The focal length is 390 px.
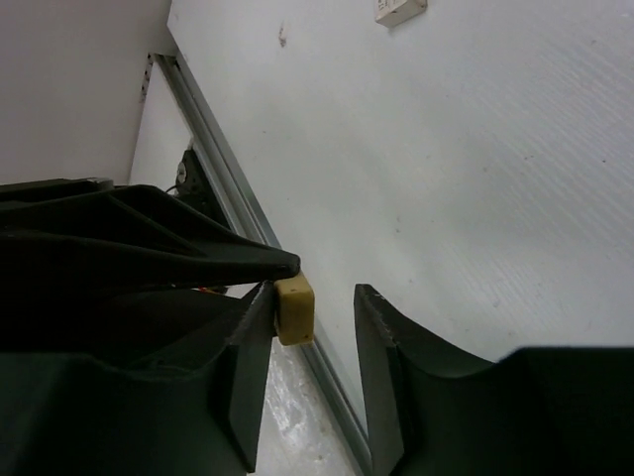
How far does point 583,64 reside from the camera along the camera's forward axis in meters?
0.181

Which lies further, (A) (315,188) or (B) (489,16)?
(A) (315,188)

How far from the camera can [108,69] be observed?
60.4 centimetres

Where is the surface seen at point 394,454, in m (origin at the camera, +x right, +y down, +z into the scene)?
(0.016, 0.042, 0.075)

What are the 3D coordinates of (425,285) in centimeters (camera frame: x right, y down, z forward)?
(7.4, 3.2, 25.9)

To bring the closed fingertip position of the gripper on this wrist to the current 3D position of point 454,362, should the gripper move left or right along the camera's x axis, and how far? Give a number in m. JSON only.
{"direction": "right", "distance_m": 0.026}

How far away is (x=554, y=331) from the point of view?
19.9cm

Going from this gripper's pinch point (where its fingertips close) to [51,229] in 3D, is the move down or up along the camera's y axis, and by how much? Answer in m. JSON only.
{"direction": "up", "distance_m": 0.023}

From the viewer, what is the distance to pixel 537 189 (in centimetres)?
20.1

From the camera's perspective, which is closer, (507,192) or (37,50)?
(507,192)

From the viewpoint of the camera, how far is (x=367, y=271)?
298mm

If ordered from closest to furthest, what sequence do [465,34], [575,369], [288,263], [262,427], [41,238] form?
1. [575,369]
2. [41,238]
3. [288,263]
4. [465,34]
5. [262,427]

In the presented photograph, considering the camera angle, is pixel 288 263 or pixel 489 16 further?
pixel 489 16

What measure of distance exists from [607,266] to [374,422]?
0.149 metres

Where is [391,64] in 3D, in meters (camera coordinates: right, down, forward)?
(0.054, -0.117, 0.266)

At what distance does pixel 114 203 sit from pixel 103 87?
586 mm

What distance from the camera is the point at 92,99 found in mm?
629

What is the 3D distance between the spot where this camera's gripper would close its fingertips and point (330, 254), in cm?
18.1

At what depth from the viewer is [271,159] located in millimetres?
386

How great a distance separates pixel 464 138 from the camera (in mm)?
230

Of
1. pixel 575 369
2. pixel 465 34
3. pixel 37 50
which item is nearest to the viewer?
pixel 575 369

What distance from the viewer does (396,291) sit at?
278 millimetres

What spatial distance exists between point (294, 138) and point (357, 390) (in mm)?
224

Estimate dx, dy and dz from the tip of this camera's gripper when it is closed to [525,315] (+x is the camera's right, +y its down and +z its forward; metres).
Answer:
(0.115, 0.022, 0.061)

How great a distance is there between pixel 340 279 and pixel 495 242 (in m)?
0.134

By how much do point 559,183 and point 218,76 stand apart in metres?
0.392

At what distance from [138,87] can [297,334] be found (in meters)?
0.647
